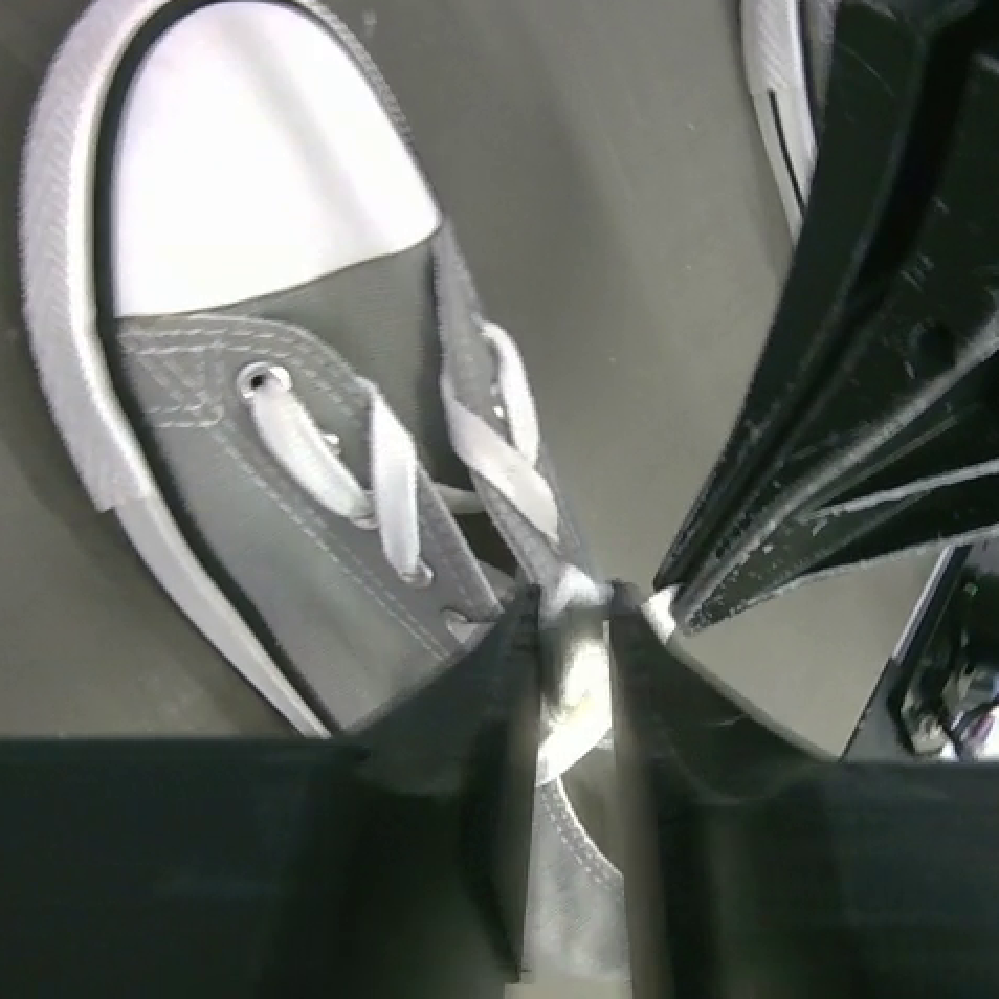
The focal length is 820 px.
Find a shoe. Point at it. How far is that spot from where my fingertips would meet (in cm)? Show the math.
Where the fingertips would meet: pixel (573, 603), depth ≈ 14.9 cm
Shoe: pixel (285, 390), depth ≈ 15.1 cm
Forward = object depth - fingertip depth = 15.1 - 14.9 = 0.2 cm
Right of the fingertips ≈ -5.3 cm
Down from the fingertips ≈ -3.9 cm
Distance = √(forward² + right² + down²) = √(0.2² + (-5.3)² + (-3.9)²) = 6.6 cm
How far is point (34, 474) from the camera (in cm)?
15.8
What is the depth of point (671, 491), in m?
0.305
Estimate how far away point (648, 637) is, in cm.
11.5
